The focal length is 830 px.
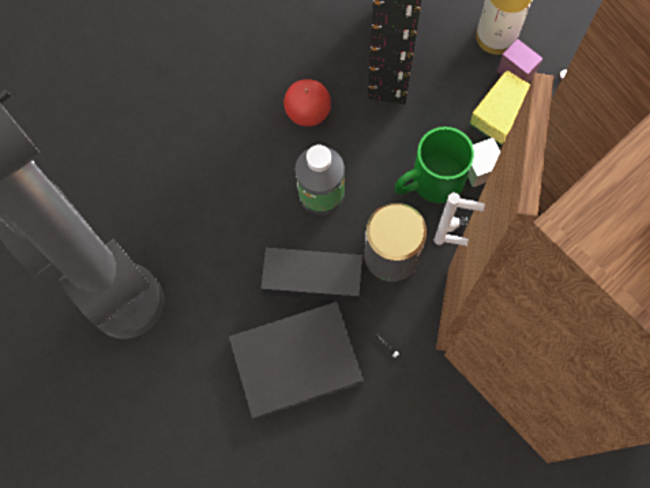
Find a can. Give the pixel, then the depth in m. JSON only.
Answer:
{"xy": [394, 241], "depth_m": 1.003}

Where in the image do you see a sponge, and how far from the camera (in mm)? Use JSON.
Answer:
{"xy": [500, 108], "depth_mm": 1133}

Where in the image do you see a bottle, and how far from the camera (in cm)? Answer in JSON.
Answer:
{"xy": [506, 4], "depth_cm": 108.0}

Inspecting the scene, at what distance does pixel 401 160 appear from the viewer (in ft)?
3.78

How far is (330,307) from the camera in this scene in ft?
3.51

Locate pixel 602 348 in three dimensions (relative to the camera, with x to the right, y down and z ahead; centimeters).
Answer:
(21.0, 7.9, 61.6)

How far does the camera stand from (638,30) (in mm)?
707

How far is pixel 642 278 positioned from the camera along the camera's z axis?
0.55m

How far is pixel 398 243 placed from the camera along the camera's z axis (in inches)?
39.45

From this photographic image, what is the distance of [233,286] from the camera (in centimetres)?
110.4

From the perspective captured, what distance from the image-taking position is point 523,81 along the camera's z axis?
1.15m

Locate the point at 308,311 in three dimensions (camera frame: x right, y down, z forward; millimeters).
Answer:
(-20, 86, 1068)

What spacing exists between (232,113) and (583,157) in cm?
50.4

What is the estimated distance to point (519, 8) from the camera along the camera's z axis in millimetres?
1088
